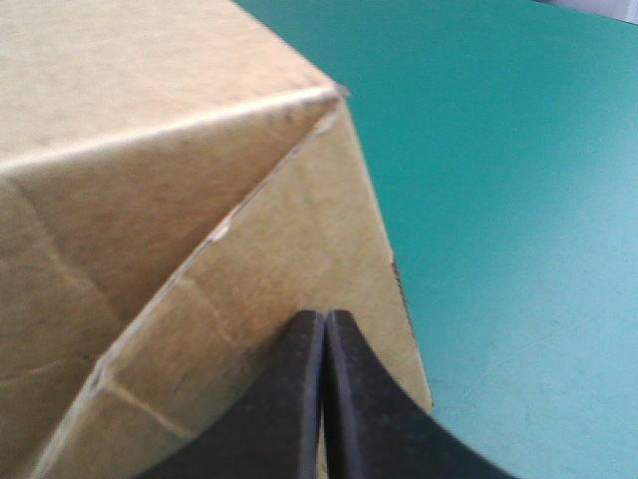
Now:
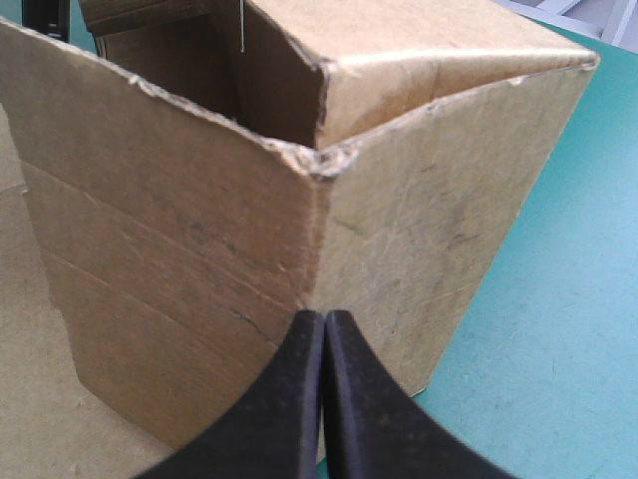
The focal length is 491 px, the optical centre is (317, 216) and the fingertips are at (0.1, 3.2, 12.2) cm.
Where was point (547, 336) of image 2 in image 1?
[520, 378]
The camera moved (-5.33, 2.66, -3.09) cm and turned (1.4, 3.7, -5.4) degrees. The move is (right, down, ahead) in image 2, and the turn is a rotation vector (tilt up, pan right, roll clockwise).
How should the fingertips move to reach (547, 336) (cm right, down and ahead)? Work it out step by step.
Same point in image 1: (520, 378)
Lens distortion: small
Without the rotation = (520, 378) rotated by (-1.4, -3.7, 5.4) degrees = (469, 404)
Shift in x = 469 - 547 = -78 px
Pixels from centre = 469 - 317 = 152 px
Depth = (focal length * move right - pixels from centre * move ahead) / shift = (491 * (-5.33) - 152 * (-3.09)) / (-78) = (-2617.03 - (-469.68)) / (-78) = -2147.35 / (-78) = 27.5 cm
Right of the camera = (x - centre x) * depth / focal length = (547 - 317) * 27.5 / 491 = 12.9 cm
Down from the camera = (y - centre y) * depth / focal length = (336 - 216) * 27.5 / 491 = 6.7 cm
From the fingertips = (right, down, depth) - fingertips = (12.9, 6.7, 27.5) - (0.1, 3.2, 12.2) = (12.8, 3.5, 15.3) cm
Between the fingers? no
